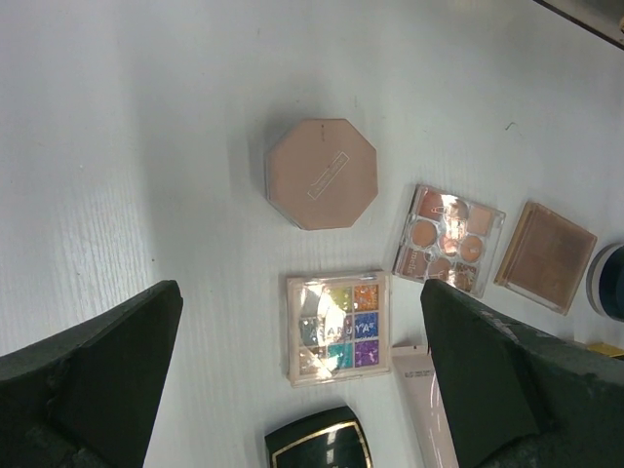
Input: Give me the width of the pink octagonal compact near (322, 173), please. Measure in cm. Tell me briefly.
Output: The width of the pink octagonal compact near (322, 173) is 6.6 centimeters.
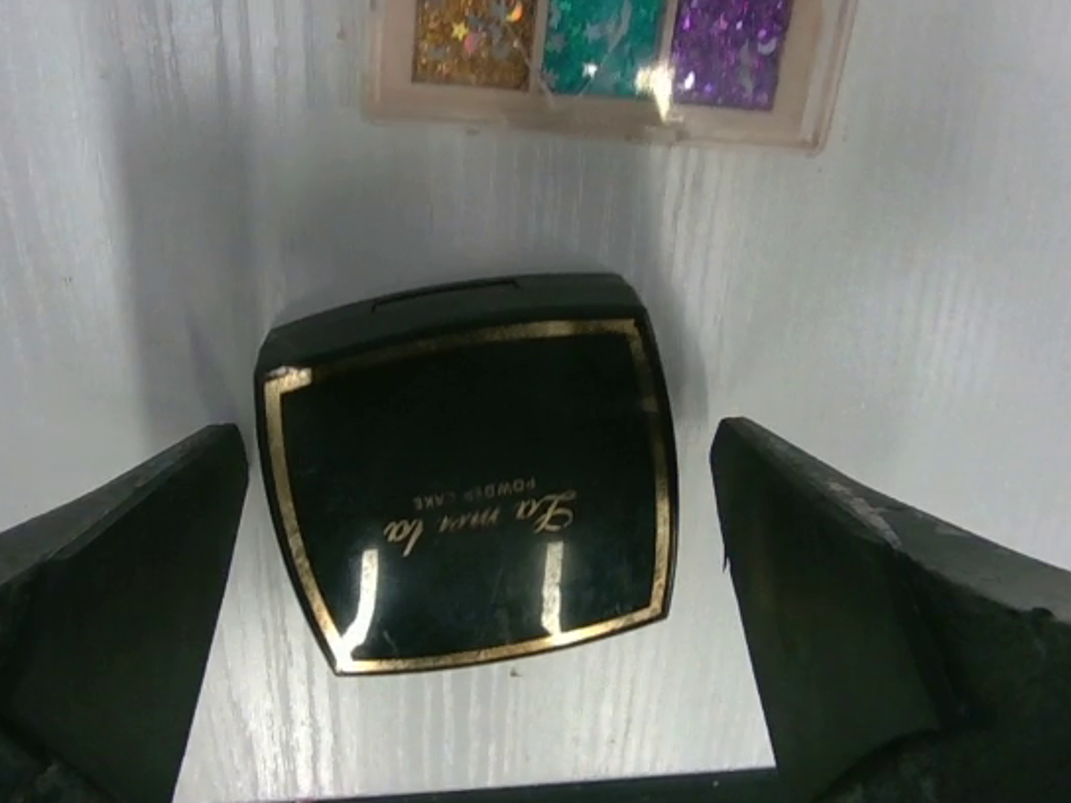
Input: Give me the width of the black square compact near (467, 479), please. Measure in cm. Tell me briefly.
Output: The width of the black square compact near (467, 479) is 6.6 centimeters.
